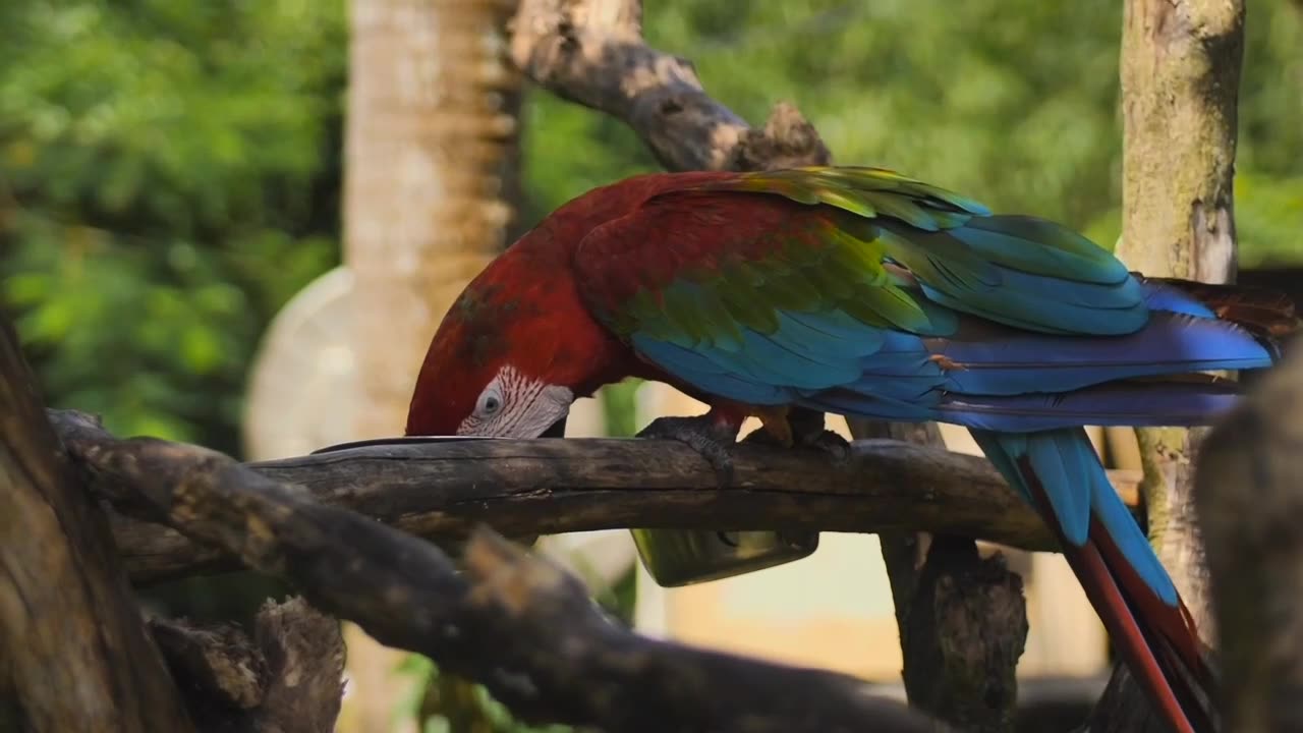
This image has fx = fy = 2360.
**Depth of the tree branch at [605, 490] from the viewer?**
4.5 ft

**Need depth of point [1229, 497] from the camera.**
2.9 ft

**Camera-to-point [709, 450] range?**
4.8 ft

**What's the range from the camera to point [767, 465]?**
4.9 ft

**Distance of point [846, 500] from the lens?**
5.0 ft

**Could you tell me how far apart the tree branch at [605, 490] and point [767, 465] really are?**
0.5 ft

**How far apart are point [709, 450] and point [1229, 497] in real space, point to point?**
2.0 ft

